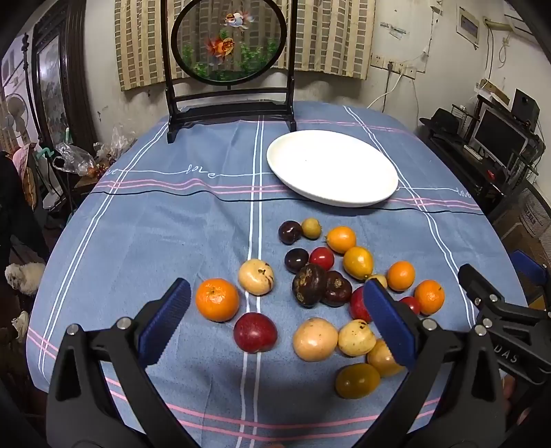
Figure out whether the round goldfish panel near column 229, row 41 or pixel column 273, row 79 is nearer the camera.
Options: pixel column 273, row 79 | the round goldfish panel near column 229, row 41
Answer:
the round goldfish panel near column 229, row 41
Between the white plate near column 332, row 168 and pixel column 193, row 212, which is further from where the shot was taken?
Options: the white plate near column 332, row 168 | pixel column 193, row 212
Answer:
the white plate near column 332, row 168
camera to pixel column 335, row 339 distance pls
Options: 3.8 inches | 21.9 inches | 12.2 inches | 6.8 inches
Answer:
6.8 inches
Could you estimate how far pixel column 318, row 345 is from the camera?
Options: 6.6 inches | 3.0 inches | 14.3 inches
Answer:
6.6 inches
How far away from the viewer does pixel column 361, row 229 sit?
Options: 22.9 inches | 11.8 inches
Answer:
11.8 inches
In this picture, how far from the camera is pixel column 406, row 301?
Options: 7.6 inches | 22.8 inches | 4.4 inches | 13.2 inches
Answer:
7.6 inches
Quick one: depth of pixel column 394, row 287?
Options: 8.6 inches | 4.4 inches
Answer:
8.6 inches
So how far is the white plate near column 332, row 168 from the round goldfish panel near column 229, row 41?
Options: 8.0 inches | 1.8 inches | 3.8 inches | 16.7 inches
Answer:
16.7 inches
